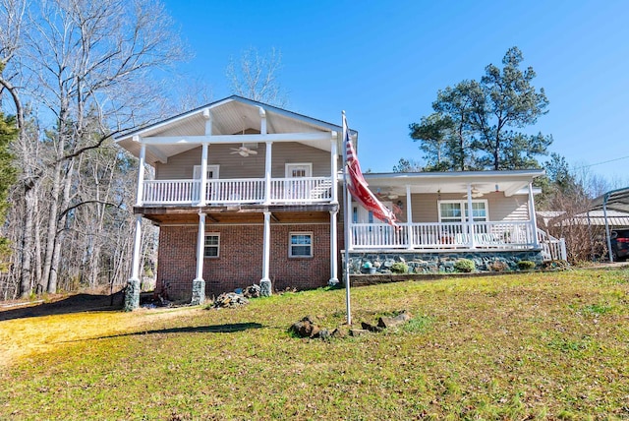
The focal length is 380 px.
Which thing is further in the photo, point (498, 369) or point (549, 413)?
point (498, 369)

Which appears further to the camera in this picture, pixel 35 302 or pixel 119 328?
pixel 35 302

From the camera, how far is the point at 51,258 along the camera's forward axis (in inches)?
771

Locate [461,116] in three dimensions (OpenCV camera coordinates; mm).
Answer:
(11237, -7178, 29188)

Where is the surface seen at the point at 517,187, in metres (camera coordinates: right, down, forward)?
(8.14, -0.93, 15.30)

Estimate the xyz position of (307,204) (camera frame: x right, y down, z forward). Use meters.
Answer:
(-0.25, -0.22, 13.14)

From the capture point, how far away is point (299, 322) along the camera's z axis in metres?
7.71

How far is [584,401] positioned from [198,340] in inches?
248

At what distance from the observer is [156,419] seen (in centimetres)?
440

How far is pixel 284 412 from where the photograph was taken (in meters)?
4.40

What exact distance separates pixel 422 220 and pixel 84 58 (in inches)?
766

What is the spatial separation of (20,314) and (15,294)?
920 centimetres

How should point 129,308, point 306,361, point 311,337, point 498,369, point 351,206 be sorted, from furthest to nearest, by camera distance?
point 351,206 > point 129,308 > point 311,337 > point 306,361 > point 498,369

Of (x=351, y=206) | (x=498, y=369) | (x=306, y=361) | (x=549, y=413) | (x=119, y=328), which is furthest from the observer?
(x=351, y=206)

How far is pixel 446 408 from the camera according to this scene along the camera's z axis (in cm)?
421

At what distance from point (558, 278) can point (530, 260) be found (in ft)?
8.85

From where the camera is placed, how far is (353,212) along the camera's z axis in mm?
15664

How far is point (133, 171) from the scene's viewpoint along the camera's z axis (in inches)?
1096

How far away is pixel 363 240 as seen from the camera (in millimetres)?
13727

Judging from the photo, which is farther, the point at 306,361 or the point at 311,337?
the point at 311,337

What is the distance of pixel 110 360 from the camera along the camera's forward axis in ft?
22.3

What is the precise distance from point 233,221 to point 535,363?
1172cm

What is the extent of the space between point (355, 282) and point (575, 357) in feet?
25.9
